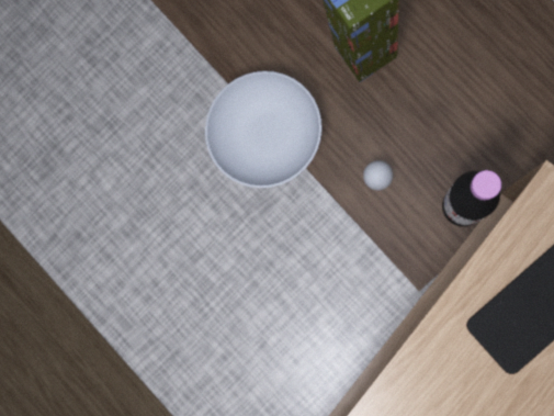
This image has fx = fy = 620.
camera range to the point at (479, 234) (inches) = 34.3
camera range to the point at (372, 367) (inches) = 34.7
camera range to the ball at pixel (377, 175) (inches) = 34.3
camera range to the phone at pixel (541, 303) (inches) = 23.9
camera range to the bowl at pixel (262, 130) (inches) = 37.3
